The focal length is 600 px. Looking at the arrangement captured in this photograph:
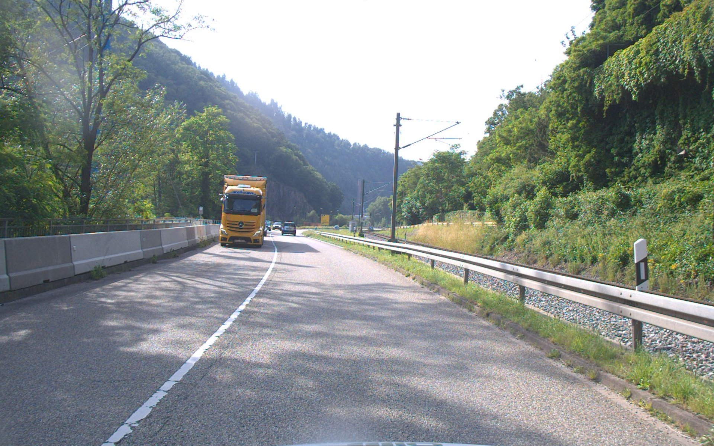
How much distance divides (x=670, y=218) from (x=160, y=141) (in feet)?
68.7

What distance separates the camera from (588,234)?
2330 cm

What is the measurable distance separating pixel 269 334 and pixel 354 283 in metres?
7.67

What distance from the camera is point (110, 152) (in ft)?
78.6

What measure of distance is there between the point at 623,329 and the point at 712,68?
53.6 ft

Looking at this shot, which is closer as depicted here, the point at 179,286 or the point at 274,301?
the point at 274,301

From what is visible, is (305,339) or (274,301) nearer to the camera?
(305,339)

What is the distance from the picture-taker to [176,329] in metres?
8.67

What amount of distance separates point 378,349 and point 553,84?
29176mm

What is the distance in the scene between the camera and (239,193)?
116ft

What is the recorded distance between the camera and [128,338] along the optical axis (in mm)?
7968

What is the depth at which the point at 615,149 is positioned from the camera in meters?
30.9

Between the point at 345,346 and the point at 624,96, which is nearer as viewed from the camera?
the point at 345,346

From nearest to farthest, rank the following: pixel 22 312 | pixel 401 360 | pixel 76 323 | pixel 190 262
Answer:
pixel 401 360, pixel 76 323, pixel 22 312, pixel 190 262

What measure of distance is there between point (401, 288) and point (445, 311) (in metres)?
3.82

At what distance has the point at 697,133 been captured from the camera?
80.9ft

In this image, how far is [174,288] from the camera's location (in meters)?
13.7

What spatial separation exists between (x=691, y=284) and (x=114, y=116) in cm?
2095

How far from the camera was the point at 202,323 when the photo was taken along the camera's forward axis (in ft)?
30.2

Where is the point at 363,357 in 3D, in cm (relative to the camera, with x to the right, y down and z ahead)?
(1, 153, 698)

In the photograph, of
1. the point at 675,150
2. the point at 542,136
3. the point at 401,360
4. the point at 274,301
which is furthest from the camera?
the point at 542,136

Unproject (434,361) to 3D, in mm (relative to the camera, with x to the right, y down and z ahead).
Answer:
(800, 1518, 6721)

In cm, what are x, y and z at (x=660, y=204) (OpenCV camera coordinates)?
(930, -44, 1878)
